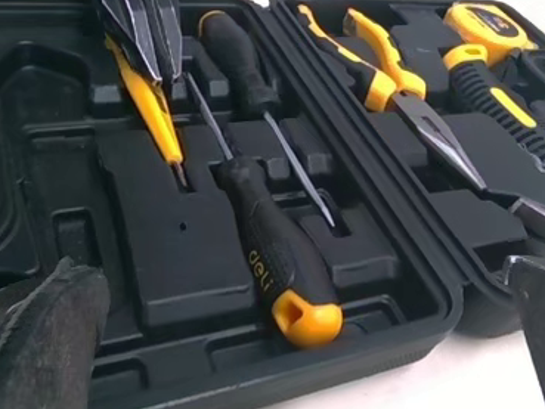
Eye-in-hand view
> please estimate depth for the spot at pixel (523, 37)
Estimated at 362 mm.
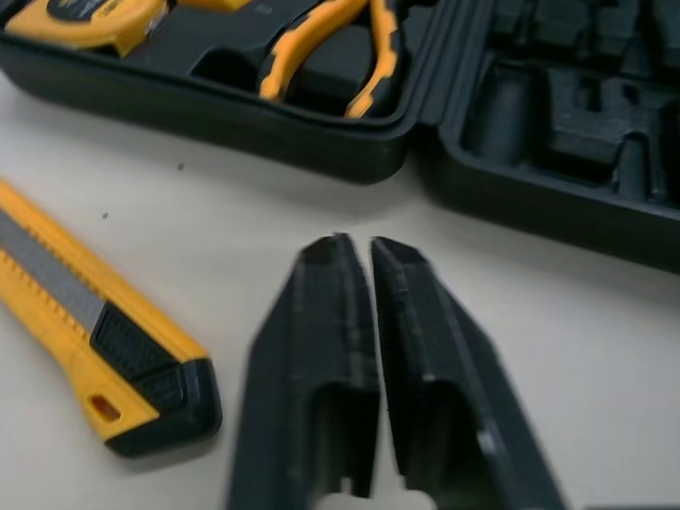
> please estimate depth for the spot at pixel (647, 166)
Estimated at 135 mm.
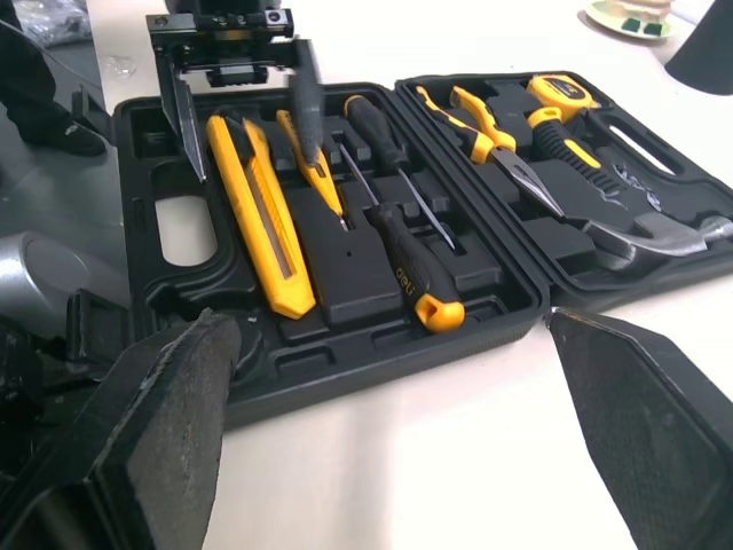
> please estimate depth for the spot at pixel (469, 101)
Estimated at 341 mm.
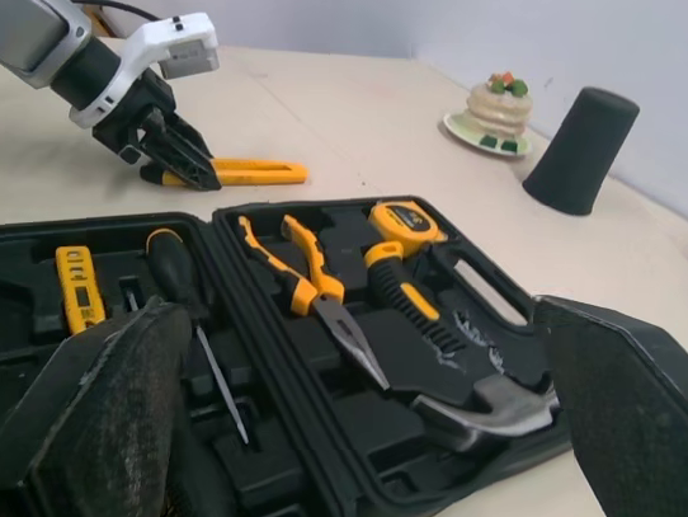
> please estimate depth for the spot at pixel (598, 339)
Estimated at 79 mm.
